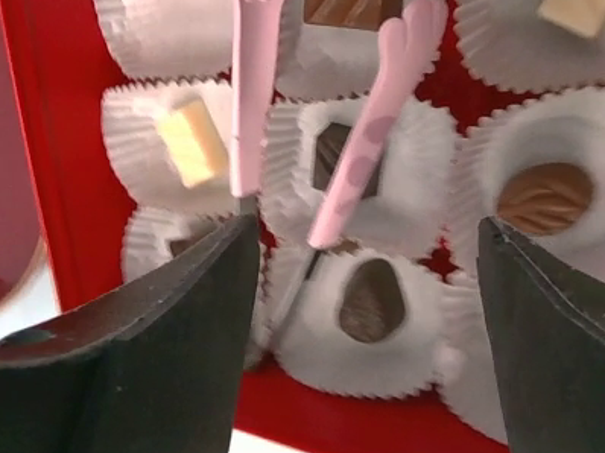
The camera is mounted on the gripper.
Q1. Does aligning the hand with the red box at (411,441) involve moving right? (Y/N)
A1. Y

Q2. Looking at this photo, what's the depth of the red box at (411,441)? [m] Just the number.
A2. 0.218

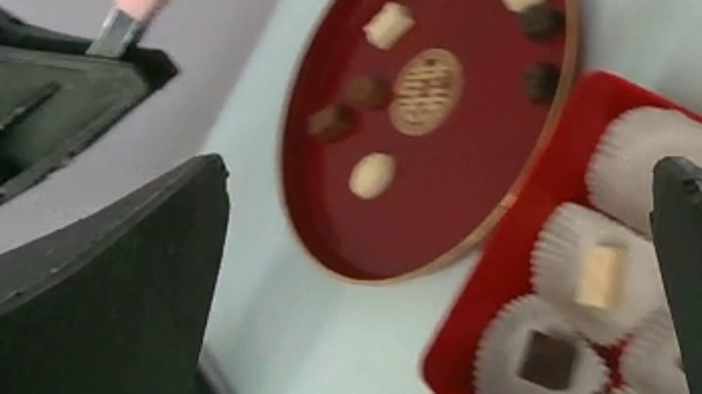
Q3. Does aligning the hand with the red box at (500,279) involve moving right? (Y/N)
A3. Y

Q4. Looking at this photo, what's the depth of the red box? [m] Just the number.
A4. 0.449

